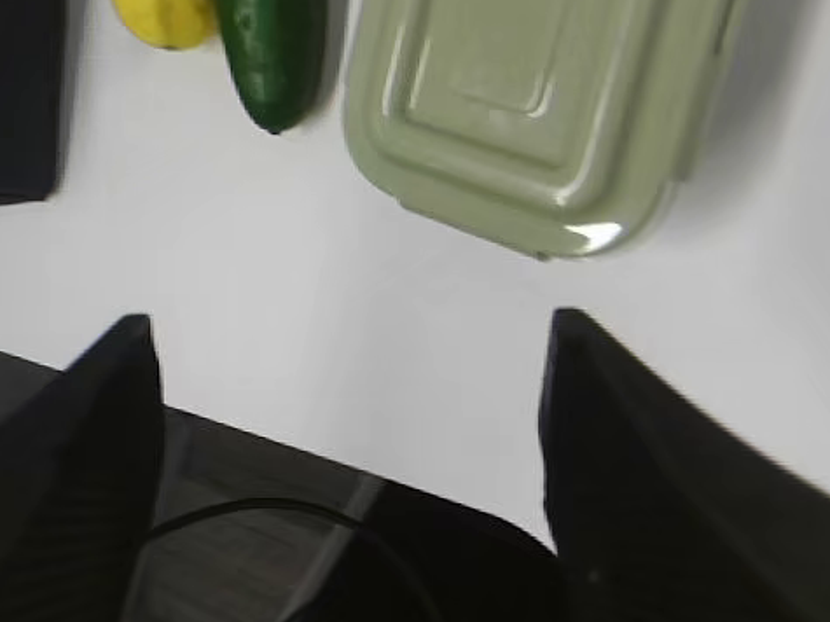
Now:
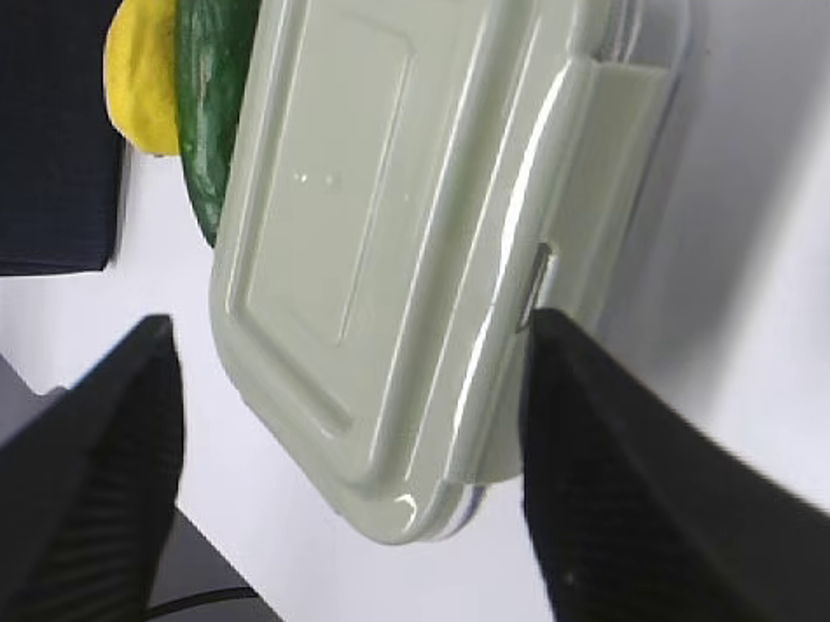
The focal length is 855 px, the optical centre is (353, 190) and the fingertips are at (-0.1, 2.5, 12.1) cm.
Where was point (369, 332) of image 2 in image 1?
[574, 89]
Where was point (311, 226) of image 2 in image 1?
[502, 14]
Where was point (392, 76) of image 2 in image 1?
out of view
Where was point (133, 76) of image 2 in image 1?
out of view
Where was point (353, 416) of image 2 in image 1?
[563, 158]
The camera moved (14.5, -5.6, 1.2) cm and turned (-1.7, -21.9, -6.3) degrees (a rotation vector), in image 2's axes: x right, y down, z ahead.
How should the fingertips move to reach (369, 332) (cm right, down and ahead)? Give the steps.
Same point in image 1: (574, 89)
Lens distortion: small
With the camera's turn undone = (574, 89) rotated by (1.7, 21.9, 6.3) degrees = (999, 90)
Disparity in x = 999 - 369 = 630 px
Pixels from centre = 999 - 353 = 646 px
Depth = (focal length * move right - pixels from centre * move ahead) / disparity = (855 * 14.5 - 646 * 1.2) / 630 = (12397.5 - 775.2) / 630 = 11622.3 / 630 = 18.4 cm
Right of the camera = (x - centre x) * depth / focal length = (369 - 353) * 18.4 / 855 = 0.3 cm
Down from the camera = (y - centre y) * depth / focal length = (332 - 190) * 18.4 / 855 = 3.1 cm
From the fingertips = (right, down, depth) - fingertips = (0.3, 3.1, 18.4) - (-0.1, 2.5, 12.1) = (0.4, 0.6, 6.3) cm
Between the fingers? no
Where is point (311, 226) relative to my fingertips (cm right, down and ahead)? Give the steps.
Same point in image 1: (502, 14)
Lens distortion: small
With the camera's turn undone = (502, 14) rotated by (1.7, 21.9, 6.3) degrees = (910, -4)
Disparity in x = 910 - 311 = 599 px
Pixels from centre = 910 - 353 = 557 px
Depth = (focal length * move right - pixels from centre * move ahead) / disparity = (855 * 14.5 - 557 * 1.2) / 599 = (12397.5 - 668.4) / 599 = 11729.1 / 599 = 19.6 cm
Right of the camera = (x - centre x) * depth / focal length = (311 - 353) * 19.6 / 855 = -1.0 cm
Down from the camera = (y - centre y) * depth / focal length = (226 - 190) * 19.6 / 855 = 0.8 cm
From the fingertips = (right, down, depth) - fingertips = (-1.0, 0.8, 19.6) - (-0.1, 2.5, 12.1) = (-0.9, -1.7, 7.5) cm
Between the fingers? no
